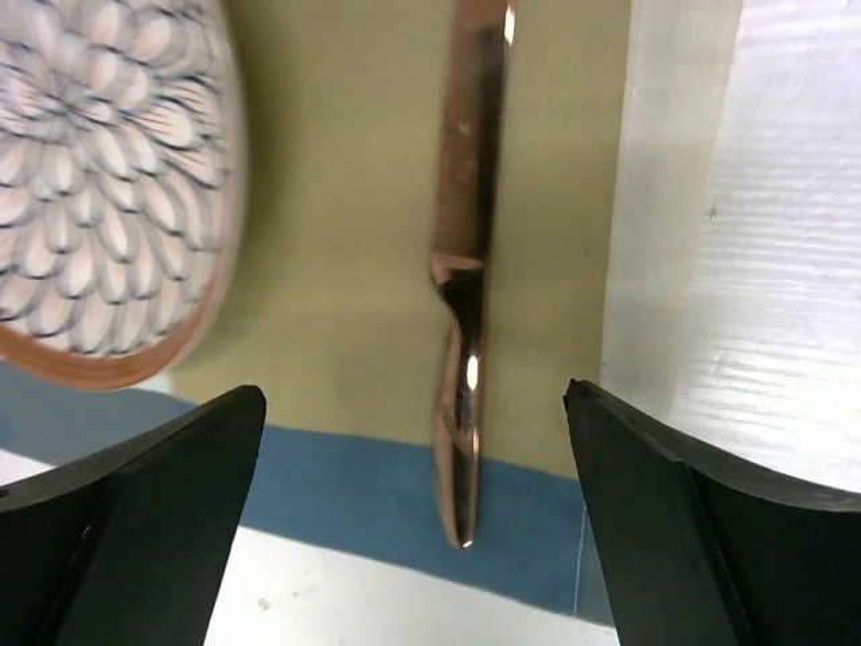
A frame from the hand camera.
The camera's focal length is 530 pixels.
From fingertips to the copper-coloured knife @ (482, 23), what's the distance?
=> 0.101 metres
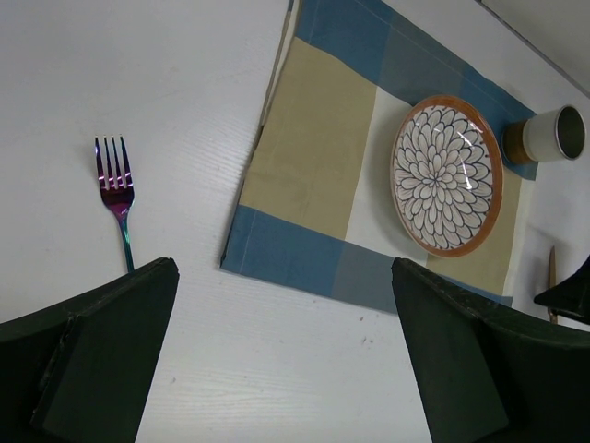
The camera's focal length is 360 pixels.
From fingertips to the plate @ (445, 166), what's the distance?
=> 0.408 metres
